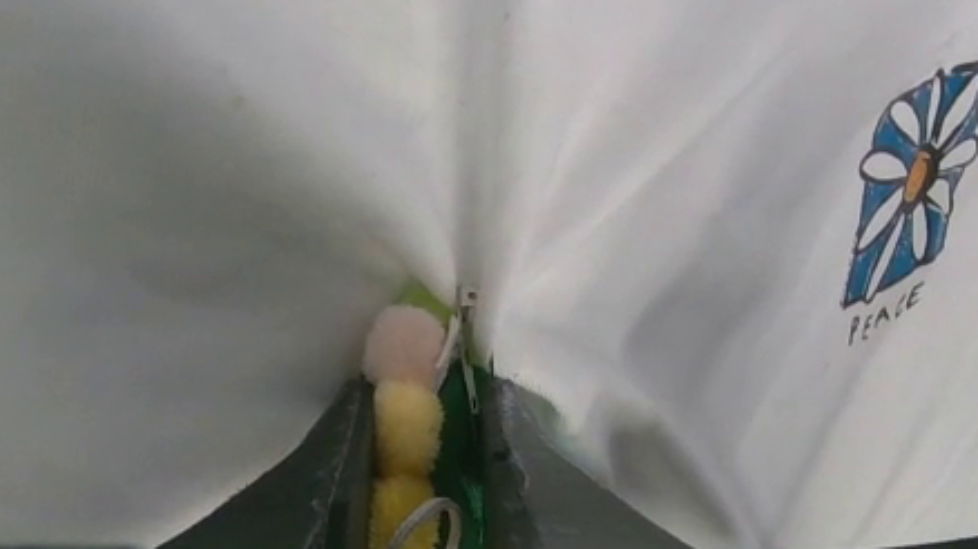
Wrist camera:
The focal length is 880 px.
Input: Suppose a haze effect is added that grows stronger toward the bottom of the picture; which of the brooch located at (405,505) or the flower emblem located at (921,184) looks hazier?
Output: The brooch.
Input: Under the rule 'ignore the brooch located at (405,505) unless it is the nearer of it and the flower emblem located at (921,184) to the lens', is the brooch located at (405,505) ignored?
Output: No.
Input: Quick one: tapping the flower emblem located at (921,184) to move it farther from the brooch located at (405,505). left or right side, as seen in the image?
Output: Left.
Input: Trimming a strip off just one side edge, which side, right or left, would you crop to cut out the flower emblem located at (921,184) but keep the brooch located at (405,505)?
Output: Right.
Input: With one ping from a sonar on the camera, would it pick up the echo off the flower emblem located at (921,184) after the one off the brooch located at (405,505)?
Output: Yes.
